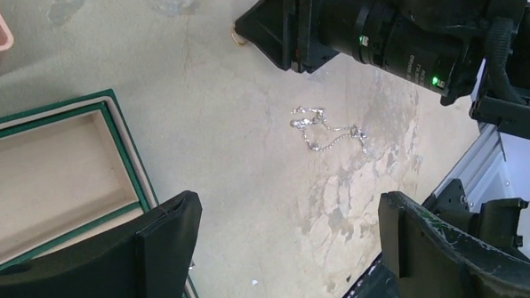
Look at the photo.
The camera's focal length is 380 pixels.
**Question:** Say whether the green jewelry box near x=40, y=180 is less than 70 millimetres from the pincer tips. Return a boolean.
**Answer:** false

